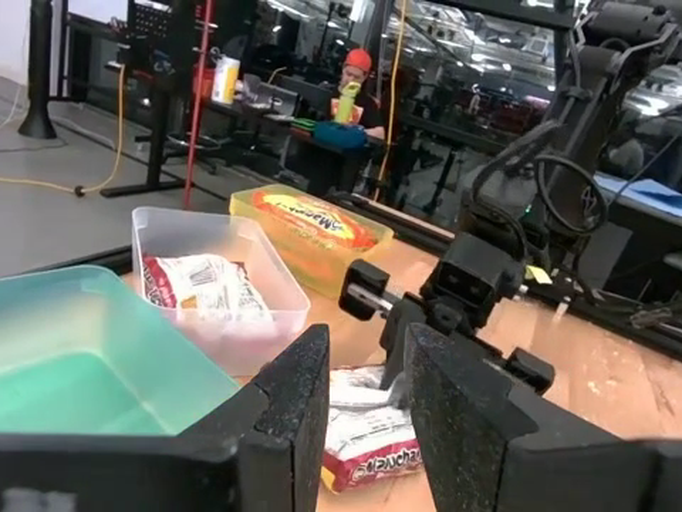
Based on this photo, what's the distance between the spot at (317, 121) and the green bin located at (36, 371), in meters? About 2.175 m
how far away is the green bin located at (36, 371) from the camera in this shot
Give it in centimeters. About 30.3 cm
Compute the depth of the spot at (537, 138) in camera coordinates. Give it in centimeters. About 40.6 cm
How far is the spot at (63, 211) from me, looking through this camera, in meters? About 2.320 m
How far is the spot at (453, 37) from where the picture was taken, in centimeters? About 327.1 cm
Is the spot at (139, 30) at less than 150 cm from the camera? No
